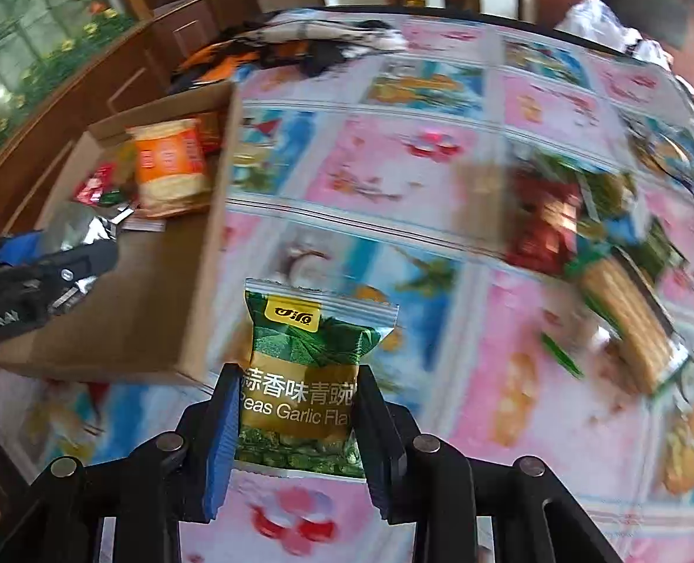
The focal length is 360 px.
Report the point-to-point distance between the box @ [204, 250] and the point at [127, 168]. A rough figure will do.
about 7 in
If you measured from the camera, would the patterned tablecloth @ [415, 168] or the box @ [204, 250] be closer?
the box
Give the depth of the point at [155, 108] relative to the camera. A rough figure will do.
about 13 in
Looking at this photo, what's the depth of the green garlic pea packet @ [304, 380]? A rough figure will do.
about 4 in
